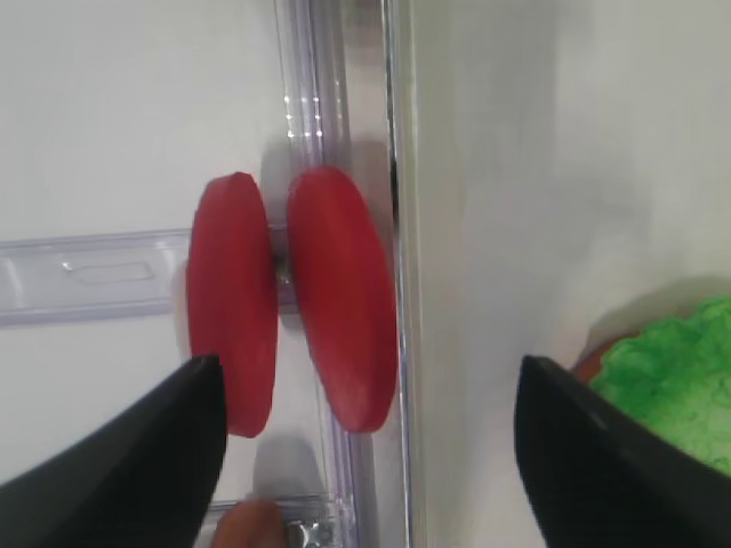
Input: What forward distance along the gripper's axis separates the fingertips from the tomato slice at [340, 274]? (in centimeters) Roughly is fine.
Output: 3 centimeters.
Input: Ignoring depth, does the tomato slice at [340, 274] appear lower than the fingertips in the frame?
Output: No.
